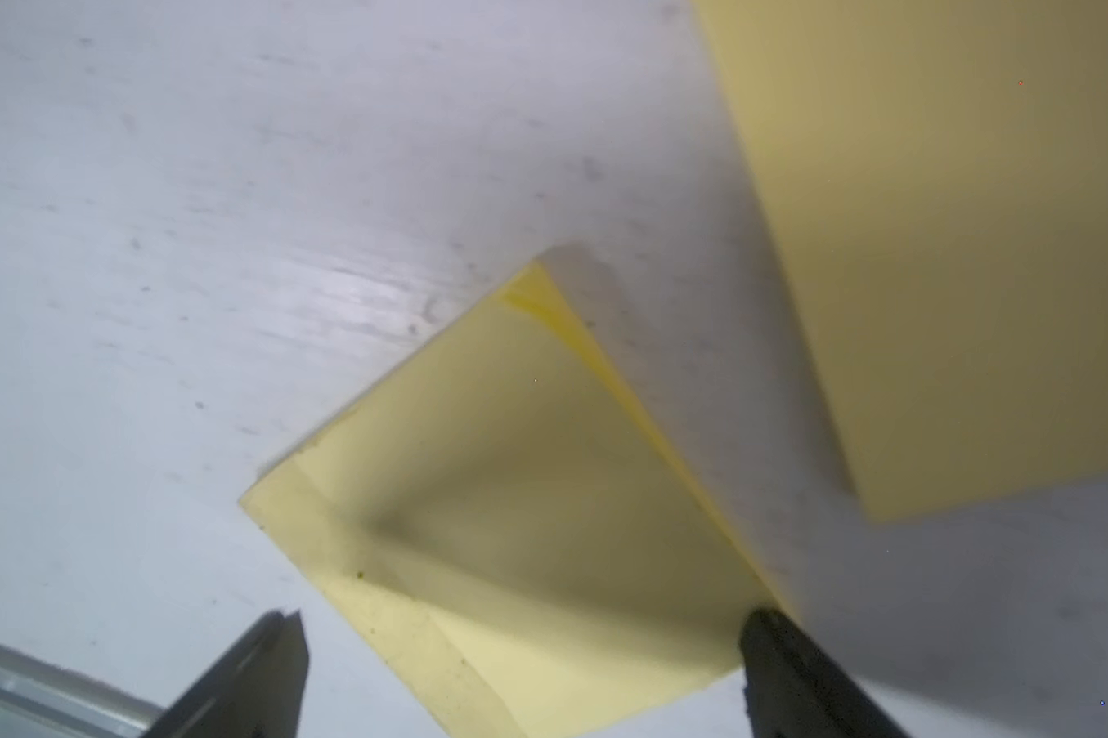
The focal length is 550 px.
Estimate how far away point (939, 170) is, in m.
0.06
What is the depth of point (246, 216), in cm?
8.7
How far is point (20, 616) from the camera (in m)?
0.14
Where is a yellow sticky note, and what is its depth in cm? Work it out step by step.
Pixel: (495, 515)
Opposite edges: (386, 377), (633, 713)
Apparent size = sqrt((633 - 386)**2 + (713 - 377)**2) = 417 px
Real size ~ 7.6 cm
Distance from the camera = focal length * real size / apparent size = 550 * 7.6 / 417 = 10.0 cm
